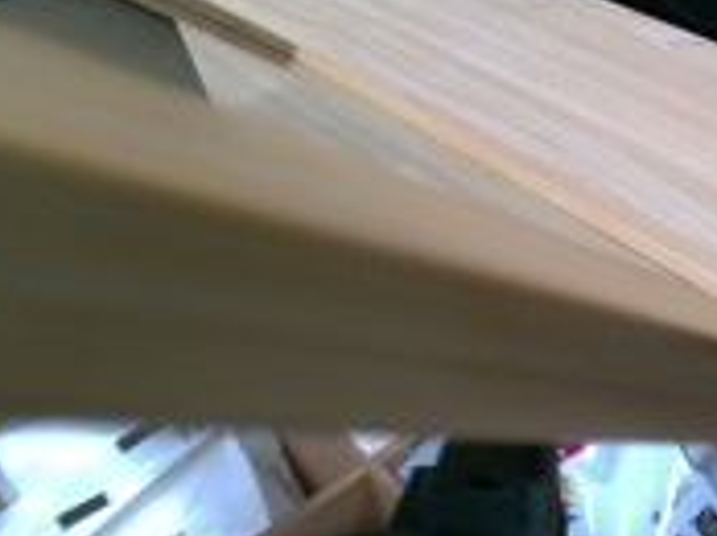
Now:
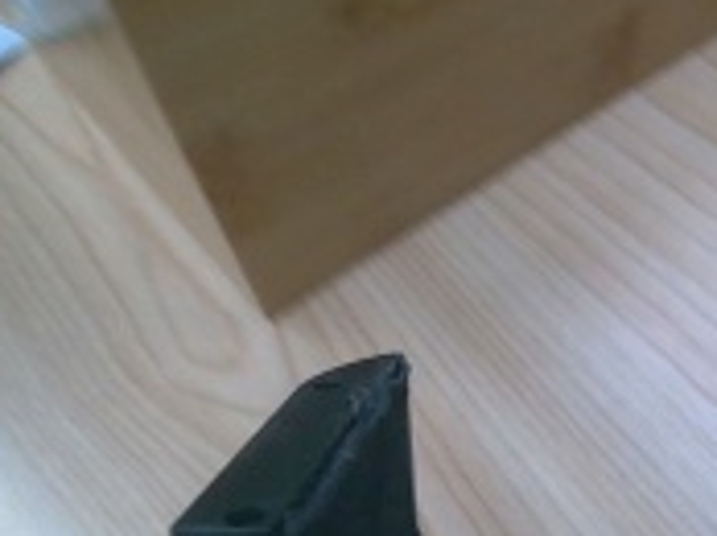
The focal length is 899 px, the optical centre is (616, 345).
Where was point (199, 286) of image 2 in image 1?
out of view
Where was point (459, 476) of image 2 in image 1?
out of view
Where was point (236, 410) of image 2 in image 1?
out of view
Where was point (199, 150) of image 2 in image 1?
out of view
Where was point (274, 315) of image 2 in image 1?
out of view
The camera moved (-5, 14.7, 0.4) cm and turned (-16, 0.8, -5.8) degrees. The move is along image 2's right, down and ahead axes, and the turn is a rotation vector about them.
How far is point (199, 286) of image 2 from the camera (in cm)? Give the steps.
In image 1: out of view, so can't triangulate
Depth ≈ 16.1 cm
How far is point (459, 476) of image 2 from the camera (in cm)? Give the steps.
In image 1: out of view, so can't triangulate
Depth ≈ 14.7 cm
